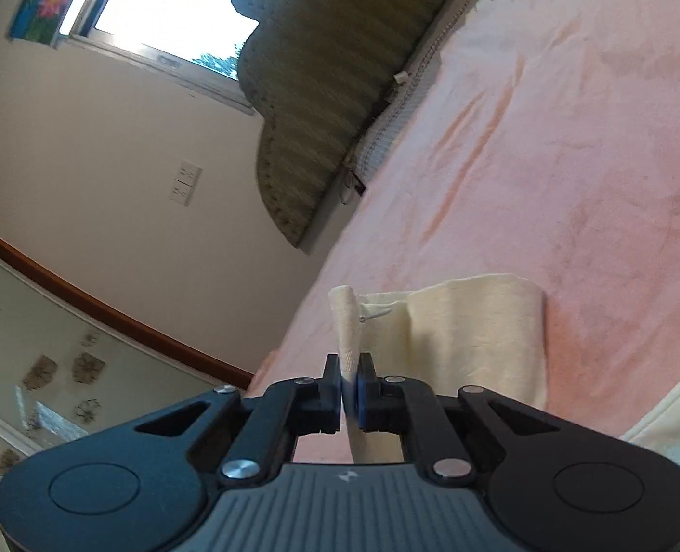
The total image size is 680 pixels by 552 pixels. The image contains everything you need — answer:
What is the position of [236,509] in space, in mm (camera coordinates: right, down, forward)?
(-16, 36, 46)

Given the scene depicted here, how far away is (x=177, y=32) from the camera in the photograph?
1.11 meters

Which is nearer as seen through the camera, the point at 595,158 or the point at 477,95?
the point at 595,158

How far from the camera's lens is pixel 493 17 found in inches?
14.53

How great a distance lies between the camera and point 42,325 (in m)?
1.26

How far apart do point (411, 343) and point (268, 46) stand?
1242mm

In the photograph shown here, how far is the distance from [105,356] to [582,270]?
5.827 ft

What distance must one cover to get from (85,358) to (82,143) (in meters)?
0.97

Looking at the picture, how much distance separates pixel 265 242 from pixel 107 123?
0.90 m

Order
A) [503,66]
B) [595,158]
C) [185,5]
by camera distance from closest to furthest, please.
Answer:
[595,158]
[503,66]
[185,5]

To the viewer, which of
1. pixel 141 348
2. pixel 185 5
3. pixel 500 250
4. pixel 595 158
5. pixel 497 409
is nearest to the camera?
pixel 497 409

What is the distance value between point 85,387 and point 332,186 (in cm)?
131.9

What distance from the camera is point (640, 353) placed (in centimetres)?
10.5

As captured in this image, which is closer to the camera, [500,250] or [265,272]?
[500,250]

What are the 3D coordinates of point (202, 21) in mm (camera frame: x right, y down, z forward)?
(-552, -1008, 1098)

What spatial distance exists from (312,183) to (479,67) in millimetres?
977

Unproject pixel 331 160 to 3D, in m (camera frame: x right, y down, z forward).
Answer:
(-0.032, -0.415, 1.253)

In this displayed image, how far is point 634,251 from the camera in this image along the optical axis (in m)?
0.12

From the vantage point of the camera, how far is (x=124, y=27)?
42.62 inches

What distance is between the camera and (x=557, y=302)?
0.16 meters

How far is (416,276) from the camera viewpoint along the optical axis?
1.044 feet

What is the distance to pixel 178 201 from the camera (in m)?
1.37

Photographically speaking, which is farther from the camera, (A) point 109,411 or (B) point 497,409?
(A) point 109,411
